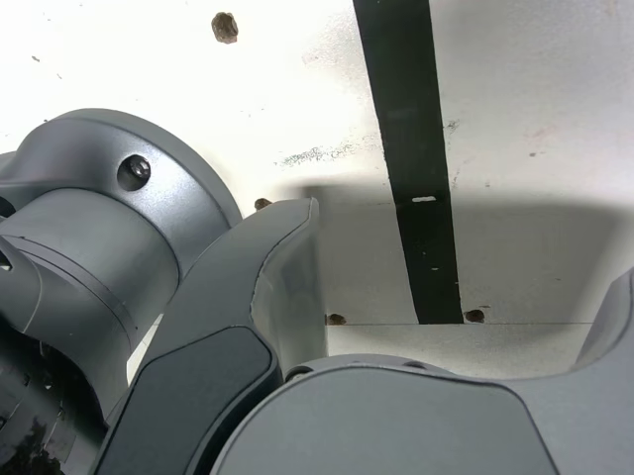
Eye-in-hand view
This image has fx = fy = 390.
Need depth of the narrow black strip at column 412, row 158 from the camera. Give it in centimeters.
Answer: Roughly 13.2 centimeters
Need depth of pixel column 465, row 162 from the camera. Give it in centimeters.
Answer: Roughly 12.9 centimeters
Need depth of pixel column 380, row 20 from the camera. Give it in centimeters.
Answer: Roughly 10.9 centimeters
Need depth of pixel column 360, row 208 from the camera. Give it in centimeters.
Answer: Roughly 14.9 centimeters
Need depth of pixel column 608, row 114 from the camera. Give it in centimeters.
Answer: Roughly 11.1 centimeters
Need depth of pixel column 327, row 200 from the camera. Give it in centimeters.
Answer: Roughly 15.0 centimeters
